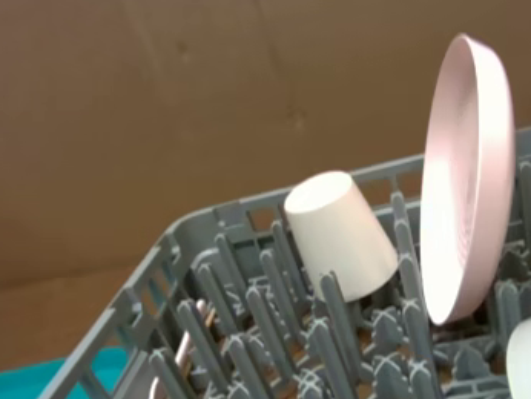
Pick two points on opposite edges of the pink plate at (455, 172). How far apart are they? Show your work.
Actual size ≈ 15.3 cm
Edges: (460, 316), (475, 42)
Size in the image = √((475 - 460)² + (316 - 42)²) = 274 px
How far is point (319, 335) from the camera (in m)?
0.297
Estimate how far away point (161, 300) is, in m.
0.426
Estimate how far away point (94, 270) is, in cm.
73.4
